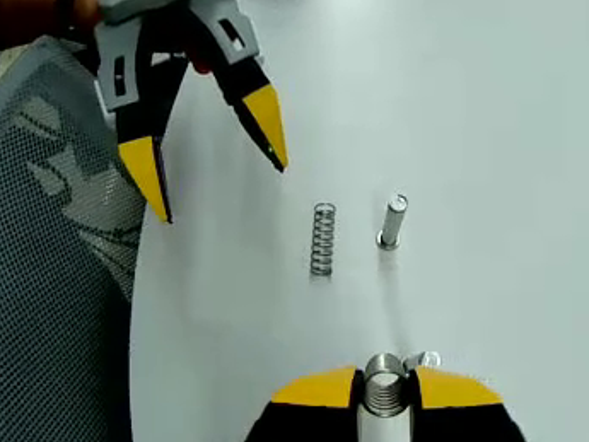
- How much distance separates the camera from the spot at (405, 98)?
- The spot at (405, 98) sits about 32.3 cm away.
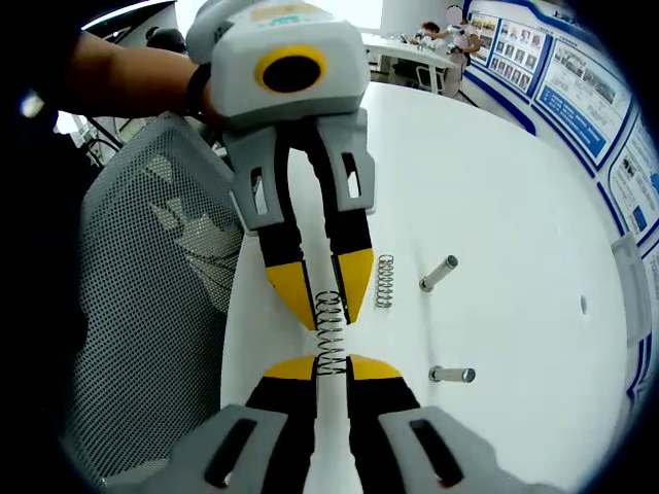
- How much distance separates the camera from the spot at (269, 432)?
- The spot at (269, 432) sits about 4.3 cm away.
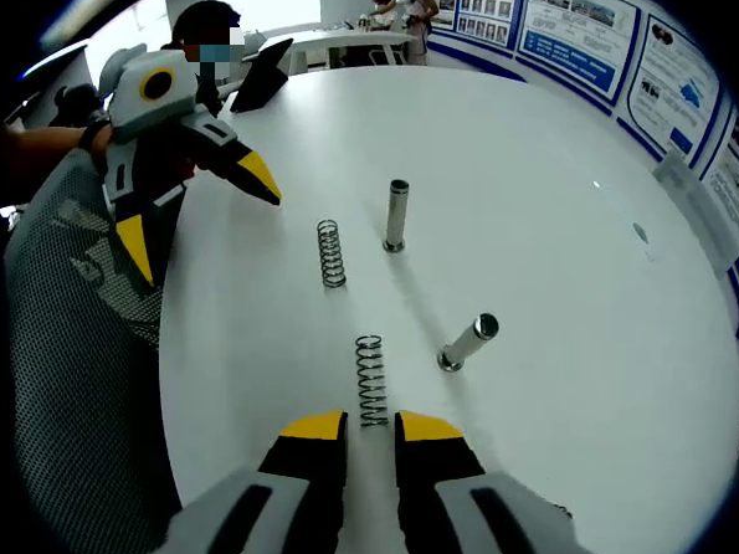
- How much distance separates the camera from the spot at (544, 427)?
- The spot at (544, 427) sits about 12.1 cm away.
